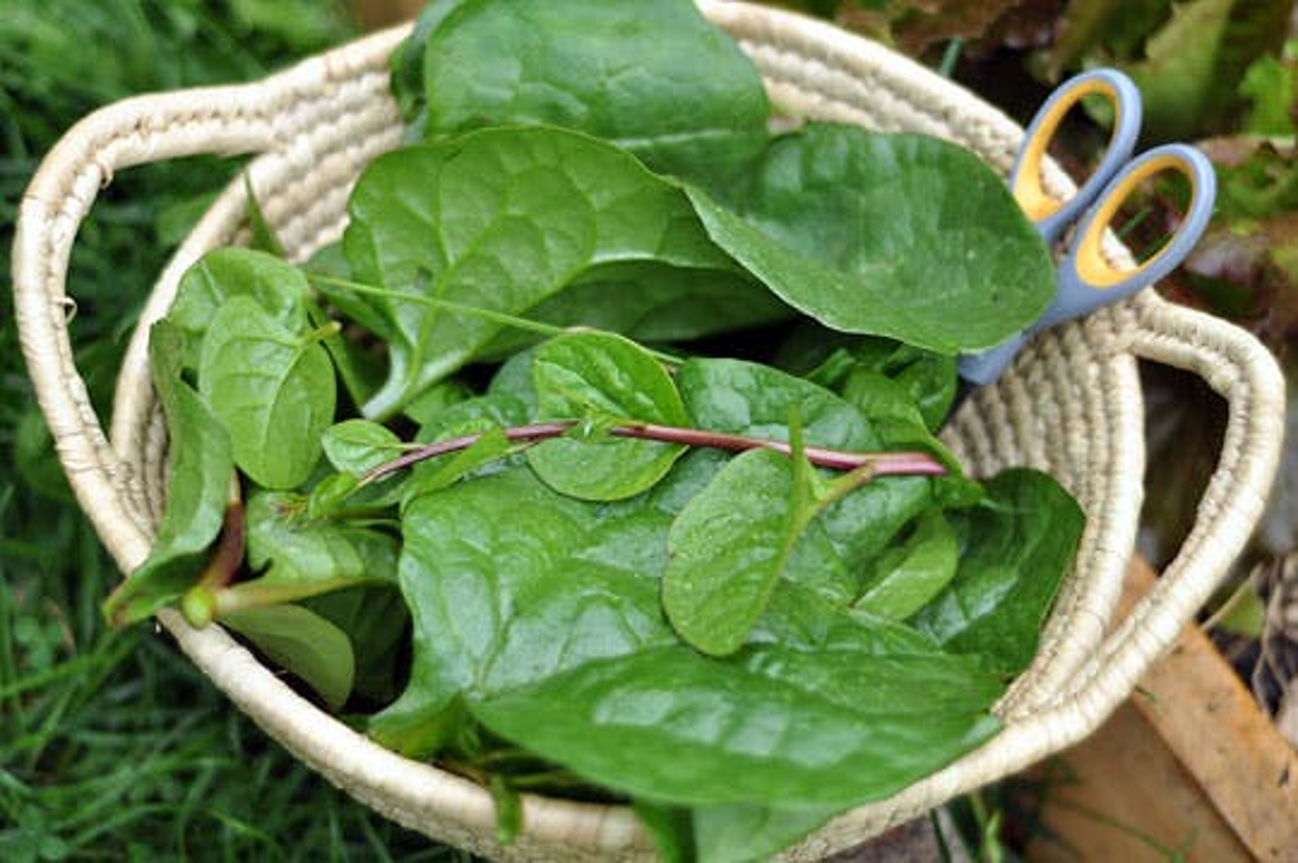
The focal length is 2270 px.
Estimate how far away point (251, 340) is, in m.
0.68
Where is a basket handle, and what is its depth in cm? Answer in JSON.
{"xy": [70, 207], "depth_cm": 68.9}
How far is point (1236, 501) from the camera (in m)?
0.67
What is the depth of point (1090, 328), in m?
0.74
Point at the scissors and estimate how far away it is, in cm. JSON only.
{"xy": [1094, 210], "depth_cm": 72.9}
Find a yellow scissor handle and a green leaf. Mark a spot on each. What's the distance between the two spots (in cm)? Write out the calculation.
Yellow scissor handle: at (1046, 133), depth ≈ 75.1 cm
Green leaf: at (751, 724), depth ≈ 60.5 cm
Difference across the image ≈ 20.5 cm
Depth difference = 75.1 - 60.5 = 14.6 cm
Total distance = √(difference across the image² + depth difference²) = √(20.5² + 14.6²) = 25.2 cm
